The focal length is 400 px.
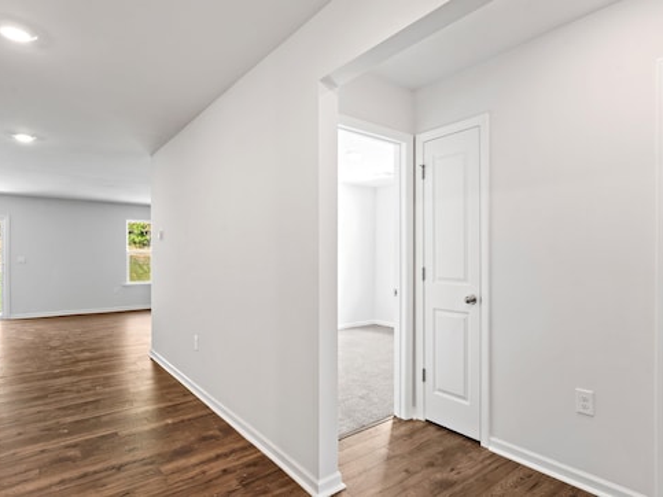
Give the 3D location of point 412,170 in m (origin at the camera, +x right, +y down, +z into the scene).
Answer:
(0.61, -0.58, 2.99)

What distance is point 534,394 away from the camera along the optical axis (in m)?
2.24

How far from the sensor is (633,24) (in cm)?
188

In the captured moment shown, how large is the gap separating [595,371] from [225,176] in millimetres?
2620

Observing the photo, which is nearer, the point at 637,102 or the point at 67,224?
the point at 637,102

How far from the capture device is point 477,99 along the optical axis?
2584mm

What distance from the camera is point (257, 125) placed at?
258 cm

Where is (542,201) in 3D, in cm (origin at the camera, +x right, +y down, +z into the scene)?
(120, -27, 222)

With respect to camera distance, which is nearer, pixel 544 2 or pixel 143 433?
pixel 544 2

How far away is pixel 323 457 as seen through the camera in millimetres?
2032

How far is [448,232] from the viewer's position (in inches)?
108

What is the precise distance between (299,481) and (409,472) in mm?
606

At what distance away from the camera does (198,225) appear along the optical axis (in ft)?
11.4

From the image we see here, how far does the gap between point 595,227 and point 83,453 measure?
322 centimetres

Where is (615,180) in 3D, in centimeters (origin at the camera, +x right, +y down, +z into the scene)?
(141, -34, 193)

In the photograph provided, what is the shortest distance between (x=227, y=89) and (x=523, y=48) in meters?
2.01

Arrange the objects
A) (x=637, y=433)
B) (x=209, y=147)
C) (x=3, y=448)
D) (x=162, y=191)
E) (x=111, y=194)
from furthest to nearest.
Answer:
(x=111, y=194) → (x=162, y=191) → (x=209, y=147) → (x=3, y=448) → (x=637, y=433)

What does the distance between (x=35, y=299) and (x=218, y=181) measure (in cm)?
722

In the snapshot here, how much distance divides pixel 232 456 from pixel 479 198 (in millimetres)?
2213

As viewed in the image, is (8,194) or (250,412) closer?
(250,412)

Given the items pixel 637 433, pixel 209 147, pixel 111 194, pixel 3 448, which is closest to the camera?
pixel 637 433

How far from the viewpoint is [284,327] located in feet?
7.50

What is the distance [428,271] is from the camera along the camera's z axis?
290 centimetres
